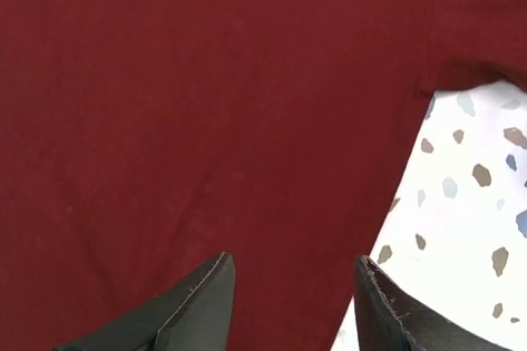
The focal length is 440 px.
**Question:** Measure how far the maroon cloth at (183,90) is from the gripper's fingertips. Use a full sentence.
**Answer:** Right now, the maroon cloth at (183,90) is 18.4 centimetres from the gripper tips.

